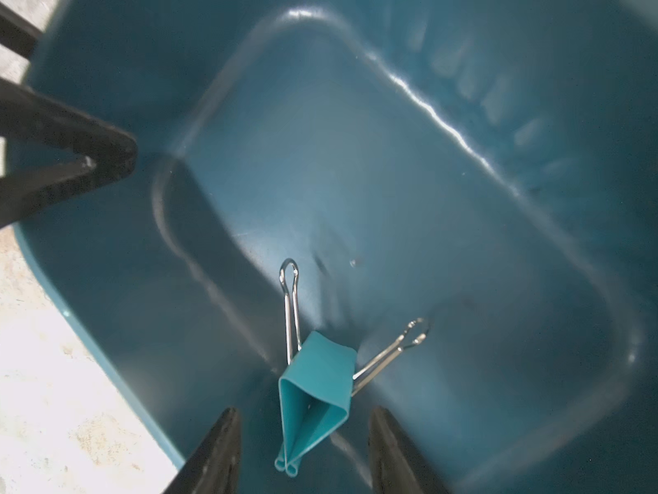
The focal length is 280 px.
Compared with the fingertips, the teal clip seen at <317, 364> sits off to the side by 0.5 cm right.
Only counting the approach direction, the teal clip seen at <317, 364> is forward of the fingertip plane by 2.6 cm.
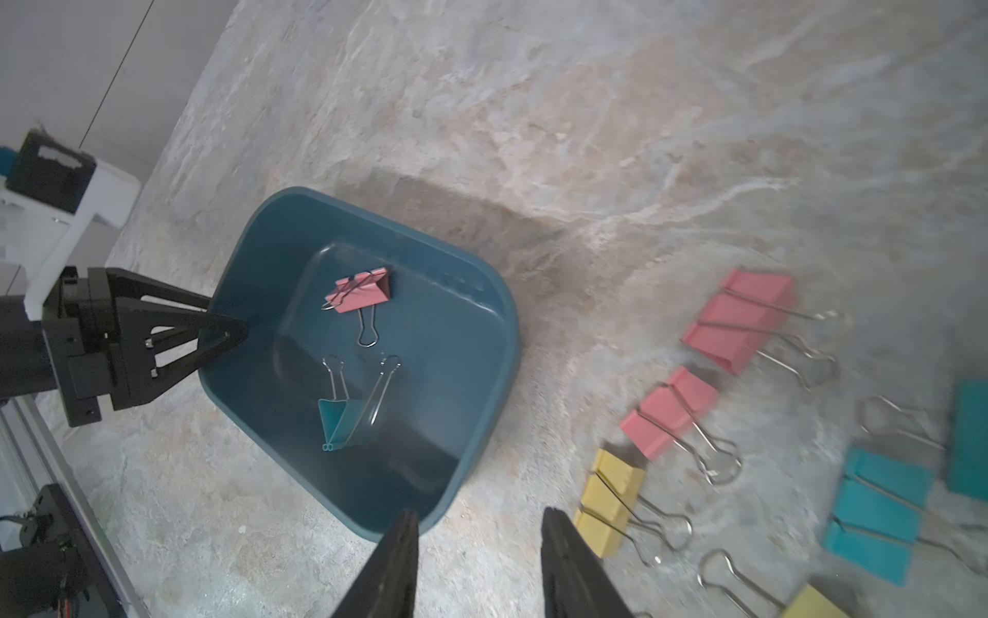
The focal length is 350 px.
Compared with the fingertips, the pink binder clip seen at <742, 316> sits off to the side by 14.2 cm right.
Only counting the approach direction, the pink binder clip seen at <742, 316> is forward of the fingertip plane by 10.9 cm.
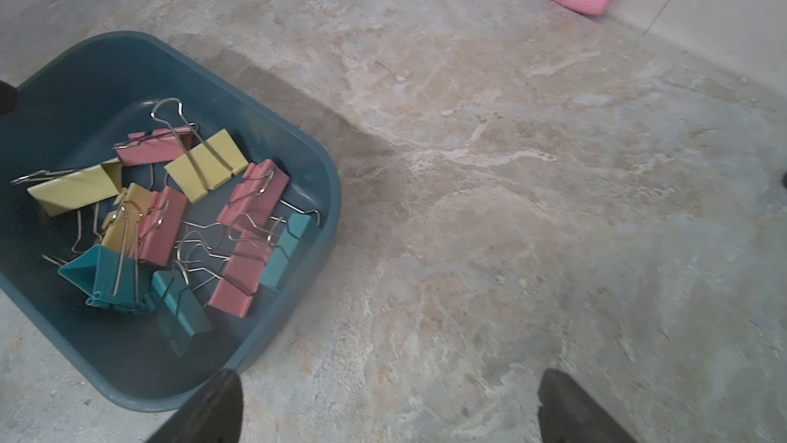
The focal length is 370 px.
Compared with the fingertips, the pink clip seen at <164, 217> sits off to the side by 16.3 cm left.
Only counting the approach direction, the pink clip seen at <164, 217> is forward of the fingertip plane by 16.2 cm.
